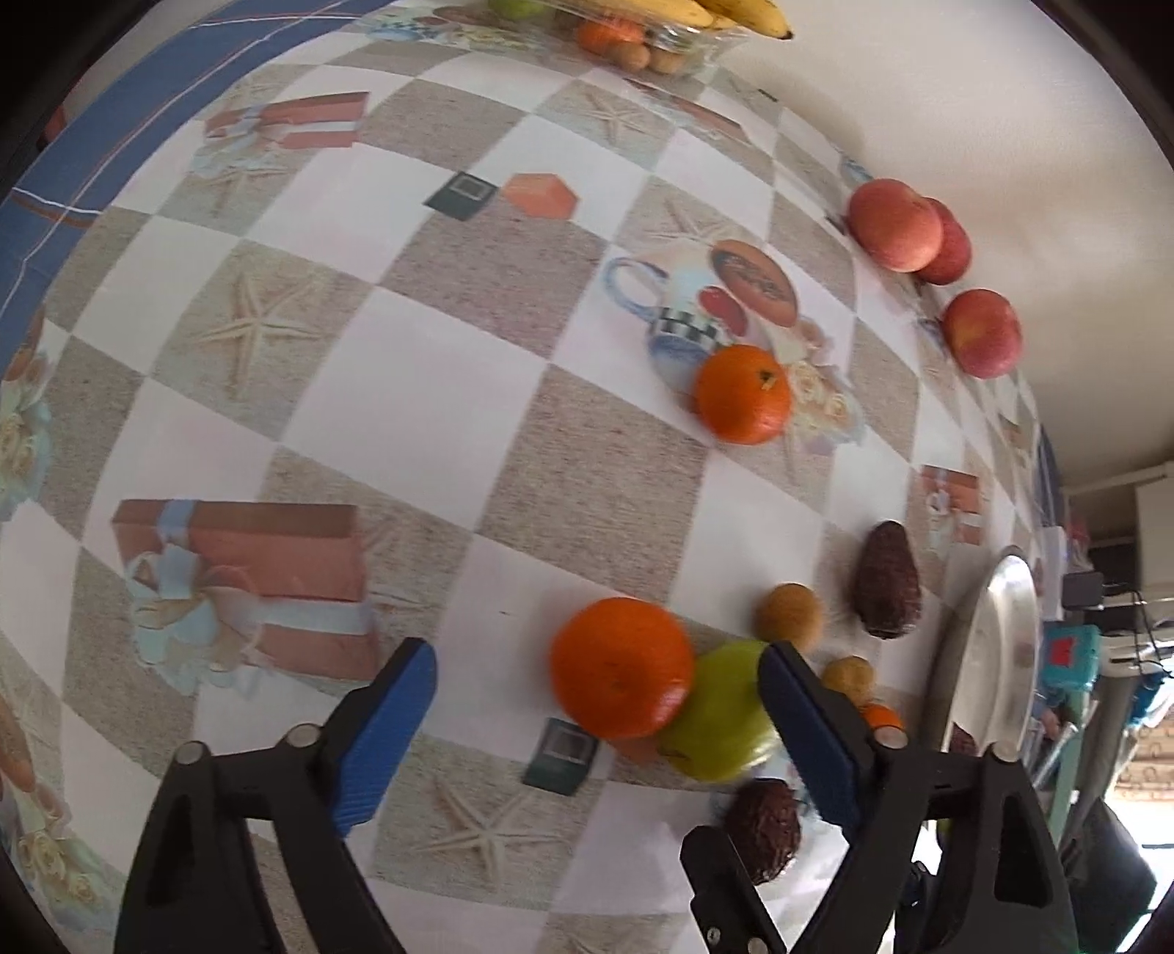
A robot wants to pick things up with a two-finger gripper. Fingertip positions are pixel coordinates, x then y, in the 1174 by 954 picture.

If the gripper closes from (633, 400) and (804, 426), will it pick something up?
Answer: Yes

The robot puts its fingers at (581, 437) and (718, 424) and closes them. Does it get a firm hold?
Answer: No

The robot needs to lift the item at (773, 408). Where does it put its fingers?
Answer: [[691, 334], [767, 473]]

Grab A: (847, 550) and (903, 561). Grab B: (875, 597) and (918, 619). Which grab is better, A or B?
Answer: A

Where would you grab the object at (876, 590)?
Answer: [[848, 539], [892, 641]]

